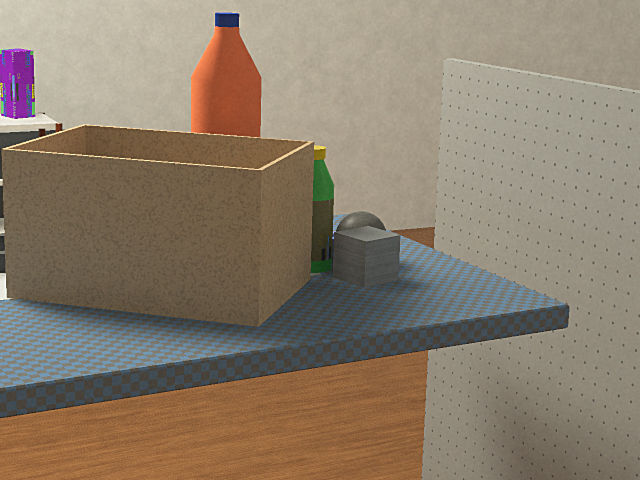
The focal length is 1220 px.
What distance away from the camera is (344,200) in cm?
551.1

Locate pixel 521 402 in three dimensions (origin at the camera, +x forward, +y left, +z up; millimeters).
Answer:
(1797, -296, -239)

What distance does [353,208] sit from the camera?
554.1cm

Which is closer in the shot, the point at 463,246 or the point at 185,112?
the point at 463,246

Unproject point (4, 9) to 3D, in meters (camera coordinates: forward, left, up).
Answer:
(4.681, 1.207, 0.882)

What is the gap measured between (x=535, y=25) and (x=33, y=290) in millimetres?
4684

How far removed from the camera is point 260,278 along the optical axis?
1297 millimetres

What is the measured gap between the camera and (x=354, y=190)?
217.39 inches

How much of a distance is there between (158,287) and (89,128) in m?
0.294

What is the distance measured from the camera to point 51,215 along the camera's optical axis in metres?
1.344

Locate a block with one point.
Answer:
[366, 256]

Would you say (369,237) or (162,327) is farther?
(369,237)

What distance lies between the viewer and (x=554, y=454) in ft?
5.709

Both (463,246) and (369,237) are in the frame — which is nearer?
(369,237)

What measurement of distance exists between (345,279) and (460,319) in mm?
188

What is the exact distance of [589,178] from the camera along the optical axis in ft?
5.321

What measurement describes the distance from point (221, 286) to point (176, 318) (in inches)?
2.58

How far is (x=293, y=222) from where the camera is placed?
139.9cm
